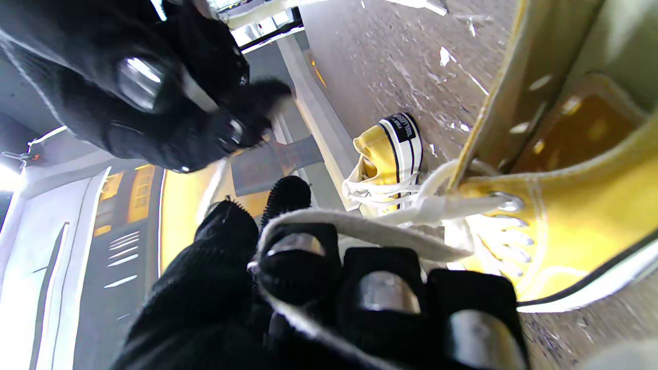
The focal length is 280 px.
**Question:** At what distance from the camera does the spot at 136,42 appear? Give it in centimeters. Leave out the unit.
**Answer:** 10.6

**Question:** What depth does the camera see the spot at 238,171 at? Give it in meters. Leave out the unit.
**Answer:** 0.729

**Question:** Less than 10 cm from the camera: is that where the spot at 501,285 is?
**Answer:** Yep.

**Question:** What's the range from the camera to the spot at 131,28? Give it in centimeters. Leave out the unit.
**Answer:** 10.7

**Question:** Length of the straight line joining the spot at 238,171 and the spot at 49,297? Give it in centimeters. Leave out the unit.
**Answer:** 52.3

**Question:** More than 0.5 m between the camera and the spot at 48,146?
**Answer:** Yep.

